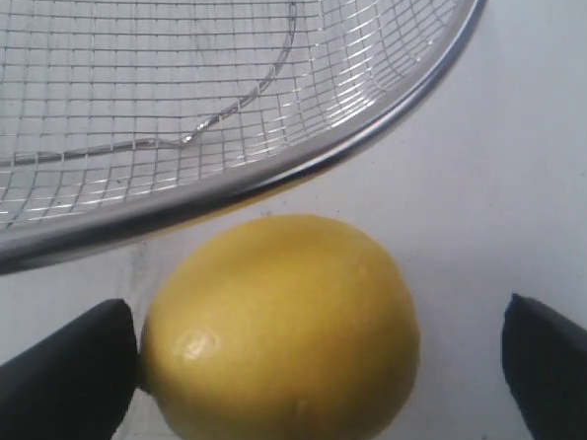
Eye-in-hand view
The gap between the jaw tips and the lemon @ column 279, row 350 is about 2.8 centimetres.
